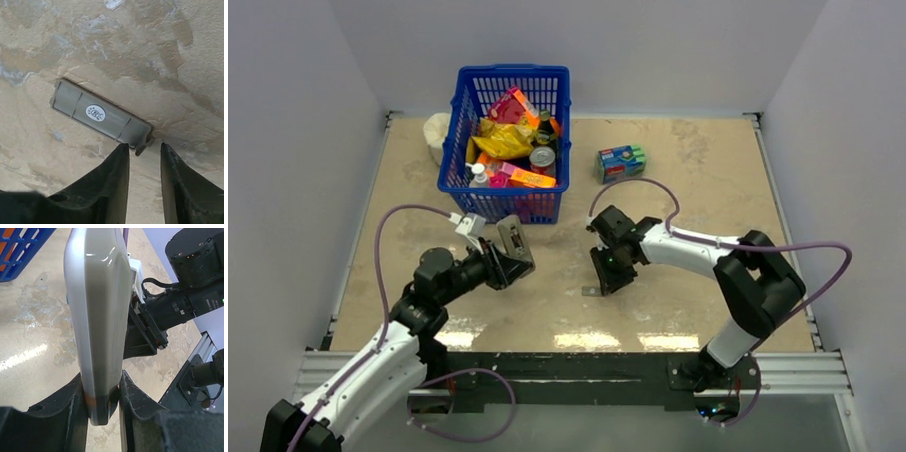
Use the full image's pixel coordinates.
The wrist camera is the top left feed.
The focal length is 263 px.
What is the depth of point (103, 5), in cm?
10.9
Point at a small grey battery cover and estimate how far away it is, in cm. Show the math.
Location: (100, 114)
Endpoints: (55, 90), (150, 143)
Apparent size = sqrt((150 - 55)^2 + (143 - 90)^2) = 109 px
Actual size ≈ 6.1 cm
Depth = focal length * actual size / apparent size = 263 * 6.1 / 109 = 14.7 cm
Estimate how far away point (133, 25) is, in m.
0.111
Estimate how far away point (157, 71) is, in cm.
12.3
